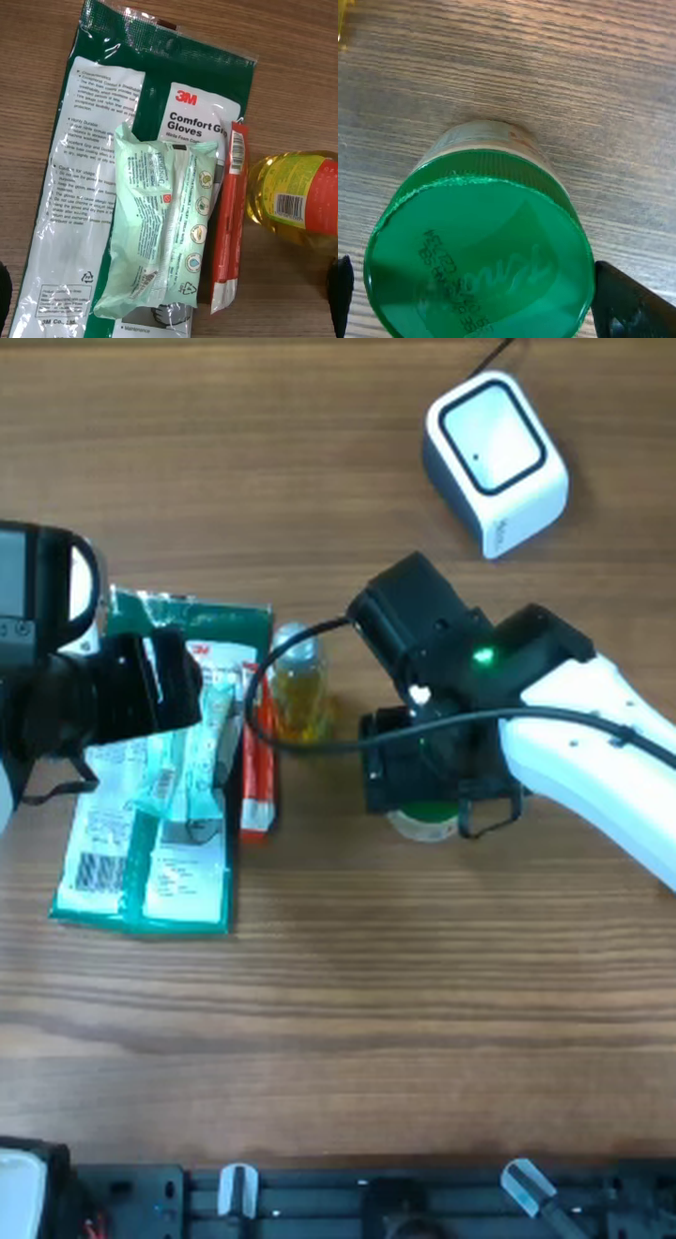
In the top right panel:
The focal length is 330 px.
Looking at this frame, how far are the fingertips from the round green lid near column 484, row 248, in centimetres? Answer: 2 centimetres
